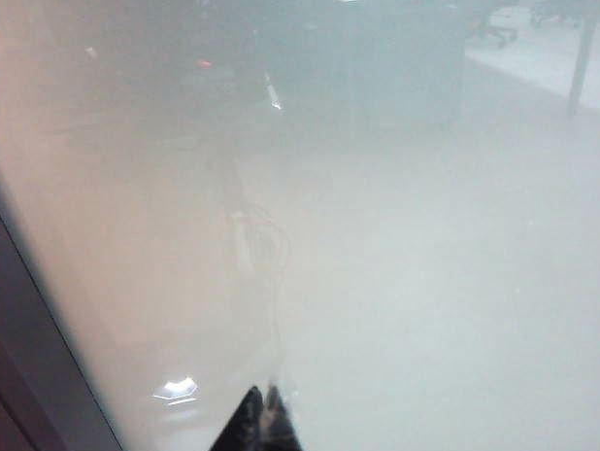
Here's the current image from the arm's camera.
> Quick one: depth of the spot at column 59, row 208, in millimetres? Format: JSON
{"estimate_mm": 349}
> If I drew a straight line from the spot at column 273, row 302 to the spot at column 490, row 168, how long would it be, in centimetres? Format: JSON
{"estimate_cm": 22.2}
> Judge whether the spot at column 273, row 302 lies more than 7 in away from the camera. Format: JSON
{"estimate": true}
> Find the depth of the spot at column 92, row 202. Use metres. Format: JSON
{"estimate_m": 0.349}
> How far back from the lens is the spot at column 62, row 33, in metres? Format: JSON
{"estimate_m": 0.288}
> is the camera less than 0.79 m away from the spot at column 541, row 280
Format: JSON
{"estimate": true}
